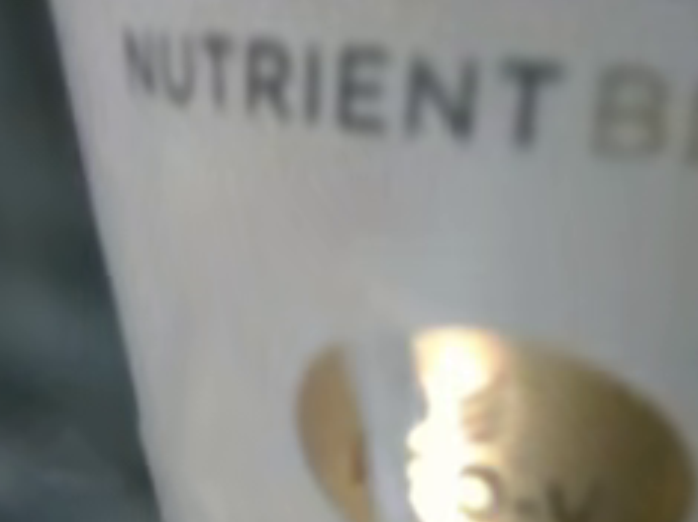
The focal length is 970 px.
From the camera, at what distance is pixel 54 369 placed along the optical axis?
0.153 m

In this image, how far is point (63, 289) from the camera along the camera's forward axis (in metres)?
0.146

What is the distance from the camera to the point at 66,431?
159 millimetres

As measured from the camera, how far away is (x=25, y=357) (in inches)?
5.98

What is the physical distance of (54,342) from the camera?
5.92 inches

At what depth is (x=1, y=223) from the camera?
0.463ft

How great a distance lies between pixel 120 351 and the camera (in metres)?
0.150
